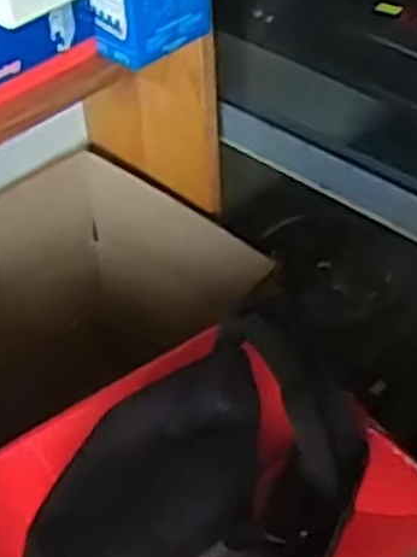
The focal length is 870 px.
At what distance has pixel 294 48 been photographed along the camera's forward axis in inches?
33.81

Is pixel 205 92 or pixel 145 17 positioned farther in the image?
pixel 205 92

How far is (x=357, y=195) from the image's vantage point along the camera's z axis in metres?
0.787

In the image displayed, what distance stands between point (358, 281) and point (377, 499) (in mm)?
663

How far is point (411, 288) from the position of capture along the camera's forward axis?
121.2 cm

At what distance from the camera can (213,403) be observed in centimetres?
55.7

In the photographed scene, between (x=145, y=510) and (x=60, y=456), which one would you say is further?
(x=60, y=456)

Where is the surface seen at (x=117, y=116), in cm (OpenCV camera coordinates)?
(-10.3, -18.3, 97.9)

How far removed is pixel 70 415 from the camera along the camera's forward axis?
631 millimetres

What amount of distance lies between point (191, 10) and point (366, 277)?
0.592m

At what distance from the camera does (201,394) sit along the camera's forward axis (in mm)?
562

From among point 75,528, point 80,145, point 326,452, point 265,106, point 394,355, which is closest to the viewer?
point 75,528

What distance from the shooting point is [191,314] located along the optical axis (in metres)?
1.053

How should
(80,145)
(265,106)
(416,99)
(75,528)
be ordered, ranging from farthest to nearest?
(80,145) → (265,106) → (416,99) → (75,528)

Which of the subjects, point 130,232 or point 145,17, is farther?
point 130,232

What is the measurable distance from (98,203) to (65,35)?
337 millimetres

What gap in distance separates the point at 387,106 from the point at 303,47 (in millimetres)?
111

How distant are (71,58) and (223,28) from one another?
0.787ft

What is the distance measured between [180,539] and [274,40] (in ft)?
1.782

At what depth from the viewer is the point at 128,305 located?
1076mm

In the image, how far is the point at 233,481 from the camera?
1.697 ft

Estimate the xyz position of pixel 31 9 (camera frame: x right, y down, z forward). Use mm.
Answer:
(-125, -190, 608)

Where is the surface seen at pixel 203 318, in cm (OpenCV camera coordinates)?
(-0.7, 4.9, 104.8)
